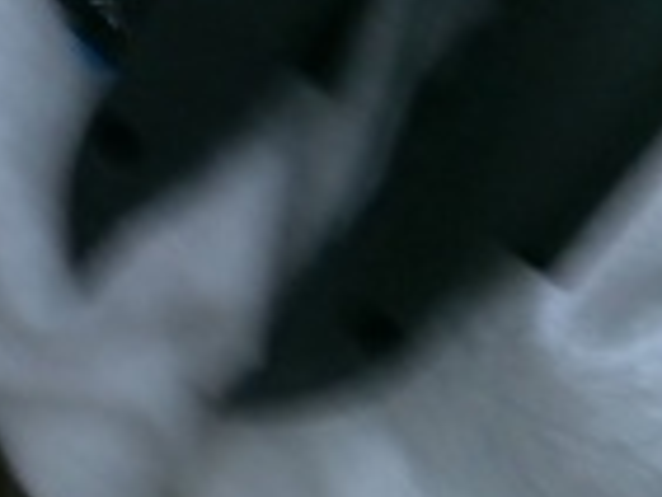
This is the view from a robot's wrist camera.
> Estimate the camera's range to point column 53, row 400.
6.3 centimetres
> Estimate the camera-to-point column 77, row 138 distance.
5.9 centimetres
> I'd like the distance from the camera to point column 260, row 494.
7.3 centimetres
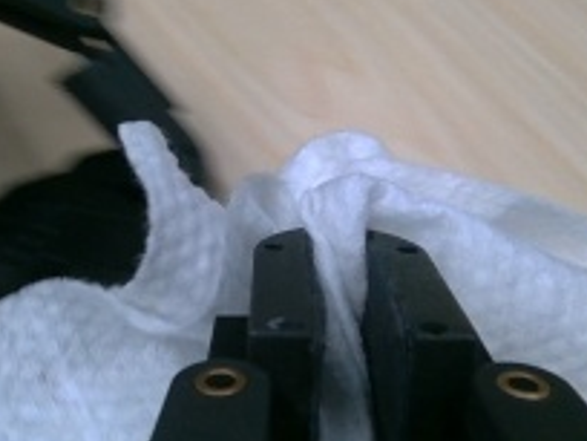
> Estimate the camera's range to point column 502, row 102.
20.0 centimetres
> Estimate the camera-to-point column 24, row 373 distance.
8.8 centimetres
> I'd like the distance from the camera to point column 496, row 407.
6.3 centimetres
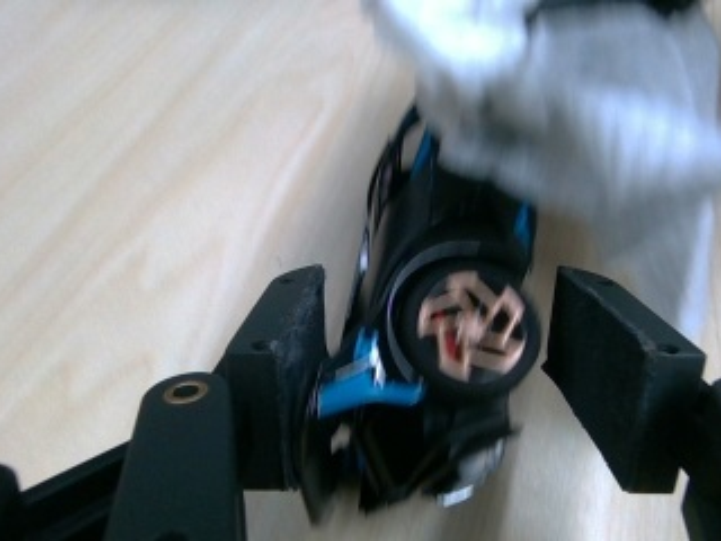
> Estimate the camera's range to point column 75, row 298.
15.7 centimetres
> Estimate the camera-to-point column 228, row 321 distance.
15.0 centimetres
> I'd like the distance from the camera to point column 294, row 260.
16.0 centimetres
